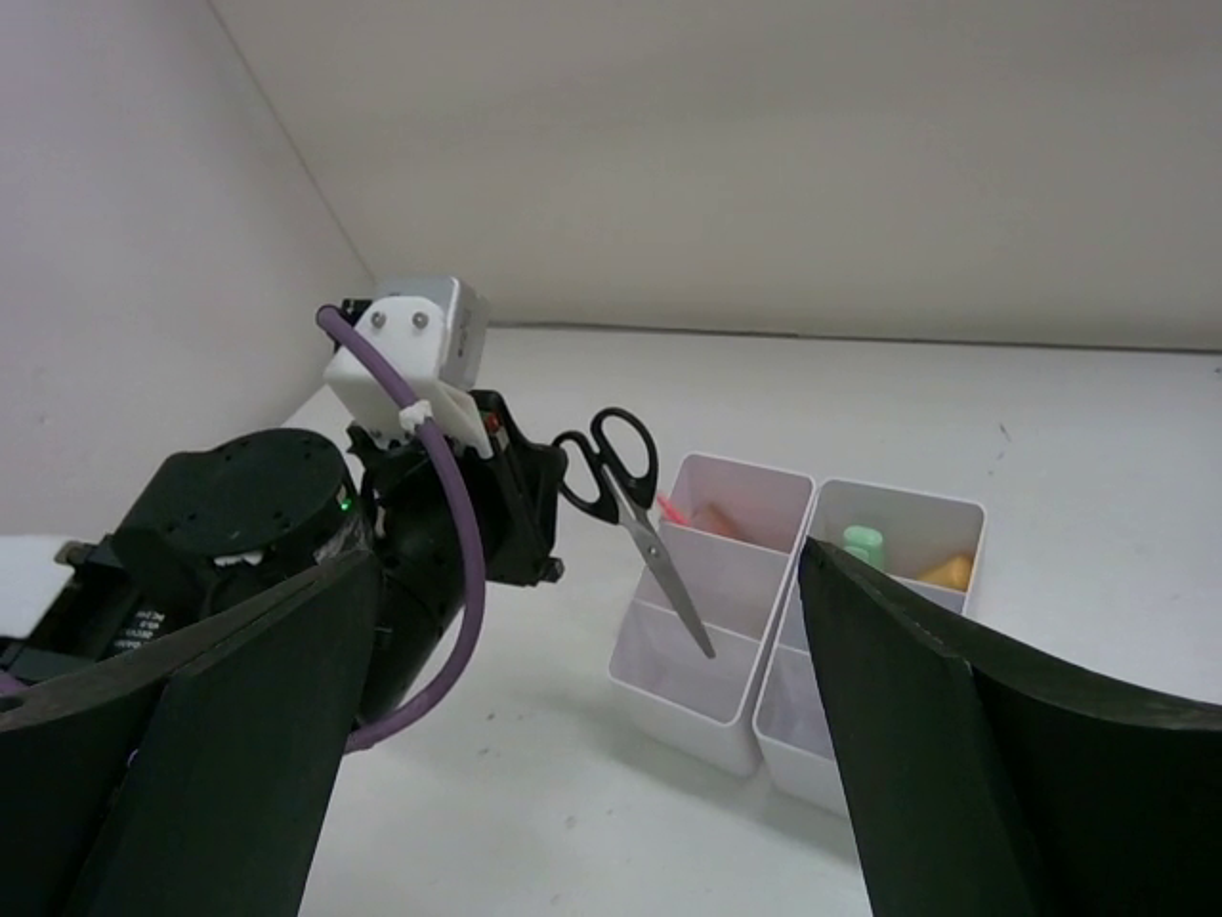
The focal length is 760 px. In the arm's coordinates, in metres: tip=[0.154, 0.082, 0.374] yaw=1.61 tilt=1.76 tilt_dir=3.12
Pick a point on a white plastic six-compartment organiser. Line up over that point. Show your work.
White plastic six-compartment organiser: pixel (757, 688)
Where the gripper would land: below the image
Gap right in the image ~ 0.011 m
Gap up in the image ~ 0.155 m
Image right, in the arm's axes = (cos(yaw), sin(yaw)) = (cos(1.61), sin(1.61)) = (-0.039, 0.999)
Image up, in the arm's axes = (-sin(yaw), cos(yaw)) = (-0.999, -0.039)
Move = gap right * image right + gap up * image up = 0.011 * (-0.039, 0.999) + 0.155 * (-0.999, -0.039) = (-0.155, 0.005) m
New position = tip + move = (0.154, 0.082) + (-0.155, 0.005) = (-0.001, 0.087) m
Length of the move = sqrt((-0.155)**2 + 0.005**2) = 0.155 m
Lined up before the move (within 0.02 m)? 0.155 >= 0.02, so no
